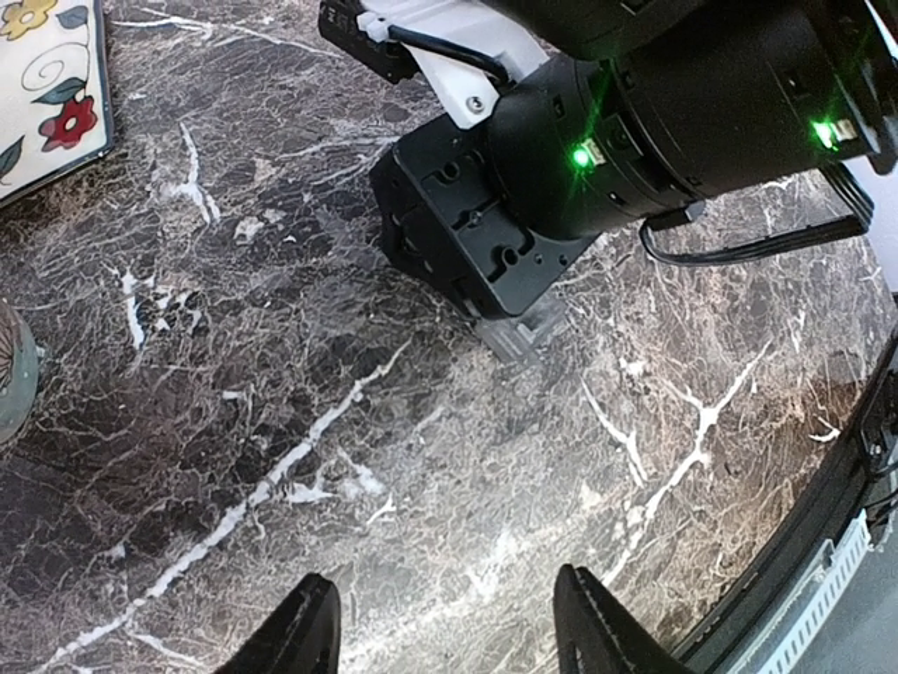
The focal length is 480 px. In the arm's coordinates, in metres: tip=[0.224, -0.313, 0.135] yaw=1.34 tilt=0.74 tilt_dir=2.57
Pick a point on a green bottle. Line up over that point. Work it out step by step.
Green bottle: pixel (17, 343)
Where the gripper would land: (368, 528)
Gap right in the picture: about -0.169 m
Gap up in the picture: about 0.071 m
Picture right, in the arm's axes = (cos(yaw), sin(yaw)) = (cos(1.34), sin(1.34)) = (0.229, 0.973)
Picture up, in the arm's axes = (-sin(yaw), cos(yaw)) = (-0.973, 0.229)
Move = gap right * picture right + gap up * picture up = -0.169 * (0.229, 0.973) + 0.071 * (-0.973, 0.229) = (-0.108, -0.148) m
Target = tip + move = (0.224, -0.313) + (-0.108, -0.148) = (0.116, -0.461) m
Distance to move = sqrt((-0.108)^2 + (-0.148)^2) = 0.183 m
Lined up to begin with (within 0.02 m)? 0.183 >= 0.02, so no
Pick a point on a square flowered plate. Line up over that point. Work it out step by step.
Square flowered plate: pixel (54, 91)
Where the gripper would land: (368, 528)
Gap right in the picture: about -0.206 m
Gap up in the picture: about 0.226 m
Picture right, in the arm's axes = (cos(yaw), sin(yaw)) = (cos(1.34), sin(1.34)) = (0.229, 0.973)
Picture up, in the arm's axes = (-sin(yaw), cos(yaw)) = (-0.973, 0.229)
Move = gap right * picture right + gap up * picture up = -0.206 * (0.229, 0.973) + 0.226 * (-0.973, 0.229) = (-0.267, -0.149) m
Target = tip + move = (0.224, -0.313) + (-0.267, -0.149) = (-0.043, -0.462) m
Distance to move = sqrt((-0.267)^2 + (-0.149)^2) = 0.306 m
Lined up to begin with (within 0.02 m)? 0.306 >= 0.02, so no
